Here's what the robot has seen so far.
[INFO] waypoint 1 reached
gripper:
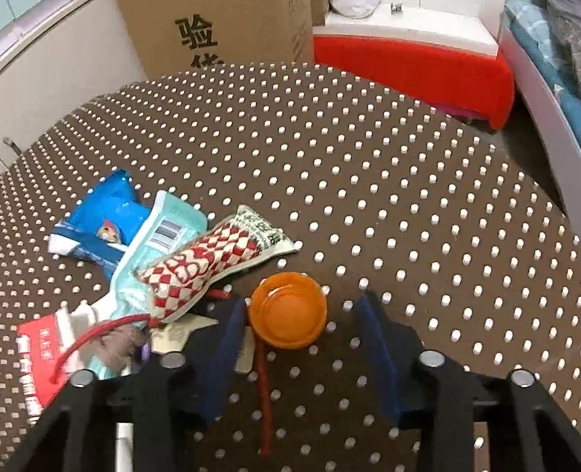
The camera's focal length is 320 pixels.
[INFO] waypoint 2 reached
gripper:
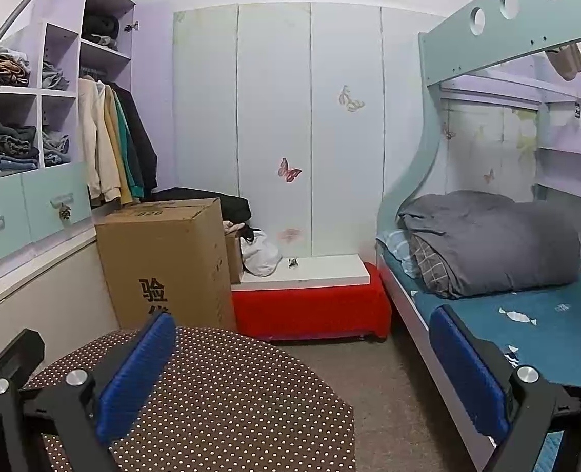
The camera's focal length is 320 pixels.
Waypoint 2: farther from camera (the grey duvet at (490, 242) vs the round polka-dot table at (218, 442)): The grey duvet.
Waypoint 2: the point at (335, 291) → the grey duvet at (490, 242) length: 756 millimetres.
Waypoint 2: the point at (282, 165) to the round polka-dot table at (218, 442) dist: 1496 millimetres.
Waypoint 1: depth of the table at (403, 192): 152 millimetres.
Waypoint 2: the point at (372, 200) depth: 1733 millimetres.
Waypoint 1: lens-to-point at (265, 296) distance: 121 millimetres.
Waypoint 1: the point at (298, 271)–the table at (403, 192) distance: 66 millimetres.
